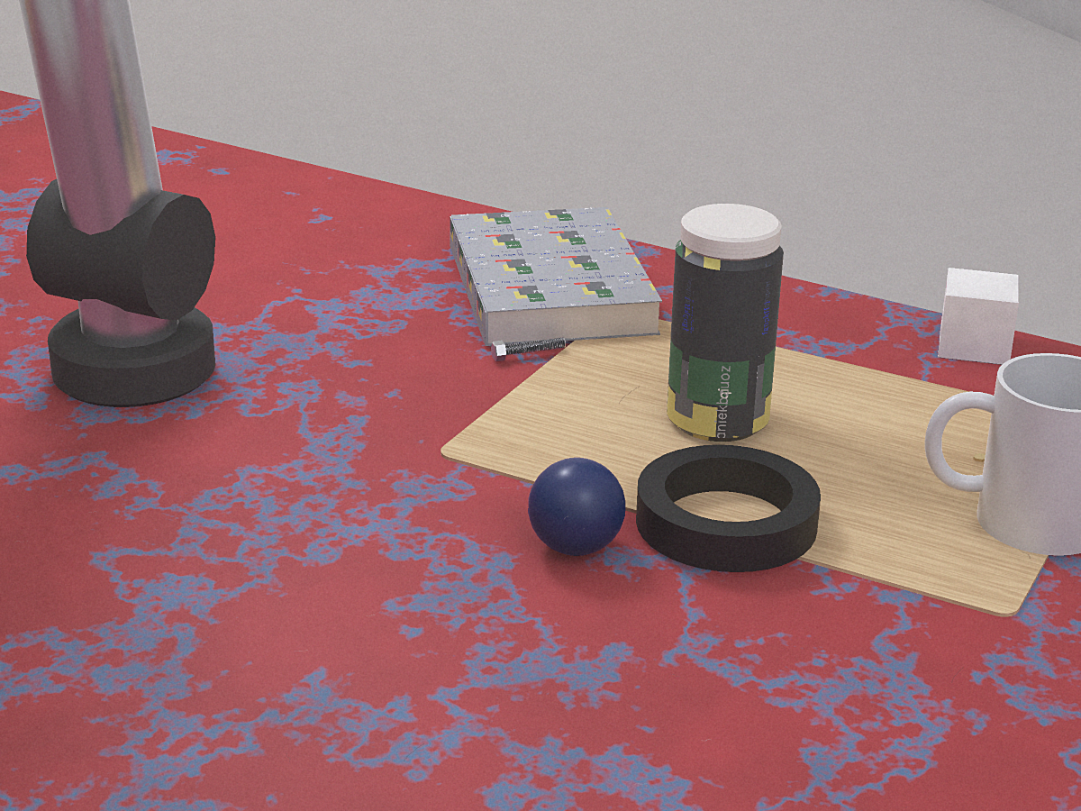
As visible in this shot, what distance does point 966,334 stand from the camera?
50.34 inches

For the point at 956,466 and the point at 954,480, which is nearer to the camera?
the point at 954,480

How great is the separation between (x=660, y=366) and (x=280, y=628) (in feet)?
1.30

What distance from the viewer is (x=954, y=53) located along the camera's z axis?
4.95 m

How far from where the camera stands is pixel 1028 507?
1044 mm

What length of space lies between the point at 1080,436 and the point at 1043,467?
0.092 ft

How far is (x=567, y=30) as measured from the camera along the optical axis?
5.10 m

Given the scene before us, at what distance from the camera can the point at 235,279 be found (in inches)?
54.99

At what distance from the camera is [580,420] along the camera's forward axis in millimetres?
1193

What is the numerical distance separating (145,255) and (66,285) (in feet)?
0.24

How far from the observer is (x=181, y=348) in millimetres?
1207

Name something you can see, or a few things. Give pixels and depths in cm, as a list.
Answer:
- jar (724, 322): 112.4 cm

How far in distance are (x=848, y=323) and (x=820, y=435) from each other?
18.7 centimetres

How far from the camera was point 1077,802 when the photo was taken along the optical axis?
860mm

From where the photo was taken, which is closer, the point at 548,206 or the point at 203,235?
the point at 203,235

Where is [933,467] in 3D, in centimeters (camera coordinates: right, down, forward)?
(23.5, 3.7, 107.5)

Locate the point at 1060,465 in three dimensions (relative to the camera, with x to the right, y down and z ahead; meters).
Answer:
(0.297, 0.034, 1.026)

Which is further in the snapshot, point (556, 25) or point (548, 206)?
point (556, 25)
